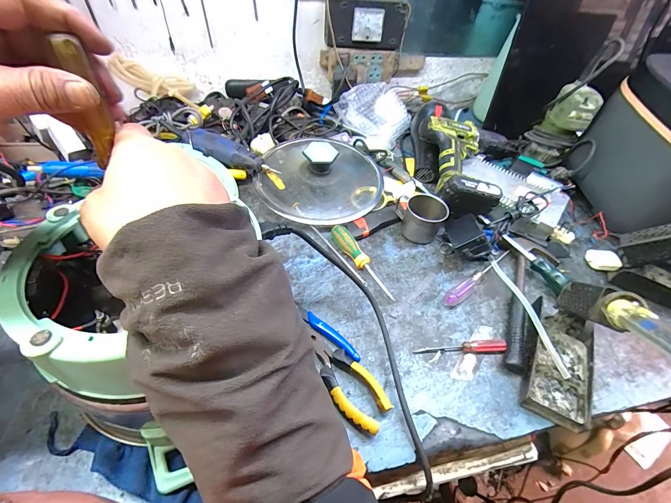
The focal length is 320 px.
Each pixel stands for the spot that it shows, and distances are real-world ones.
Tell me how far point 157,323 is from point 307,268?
325mm

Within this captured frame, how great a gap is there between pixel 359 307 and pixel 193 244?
313 millimetres

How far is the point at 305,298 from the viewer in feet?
1.513

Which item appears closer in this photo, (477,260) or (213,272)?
(213,272)

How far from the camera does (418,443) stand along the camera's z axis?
1.141 feet

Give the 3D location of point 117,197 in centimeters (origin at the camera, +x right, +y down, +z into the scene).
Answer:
(-14.6, -3.6, 21.2)

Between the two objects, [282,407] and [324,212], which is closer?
[282,407]

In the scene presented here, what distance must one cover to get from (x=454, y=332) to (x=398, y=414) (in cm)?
14.4

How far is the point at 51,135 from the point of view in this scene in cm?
55.4

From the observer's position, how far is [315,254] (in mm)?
519

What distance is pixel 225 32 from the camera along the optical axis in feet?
2.135

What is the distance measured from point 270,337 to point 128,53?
742mm

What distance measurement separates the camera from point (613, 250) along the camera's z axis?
572 mm

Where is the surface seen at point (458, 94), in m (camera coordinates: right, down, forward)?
(0.356, -0.455, 0.924)

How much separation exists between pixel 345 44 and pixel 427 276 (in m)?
0.553

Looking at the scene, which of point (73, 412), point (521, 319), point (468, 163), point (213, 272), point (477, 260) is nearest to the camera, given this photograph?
point (213, 272)

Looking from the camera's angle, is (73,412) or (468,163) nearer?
(73,412)

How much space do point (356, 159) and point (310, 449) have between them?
582 mm

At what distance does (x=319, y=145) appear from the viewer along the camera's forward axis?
581mm

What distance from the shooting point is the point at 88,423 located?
33.7cm

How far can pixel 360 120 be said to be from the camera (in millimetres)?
753

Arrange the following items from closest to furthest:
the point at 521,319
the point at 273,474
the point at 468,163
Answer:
the point at 273,474, the point at 521,319, the point at 468,163

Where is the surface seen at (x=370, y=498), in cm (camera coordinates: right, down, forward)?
(2.6, 18.4, 23.6)
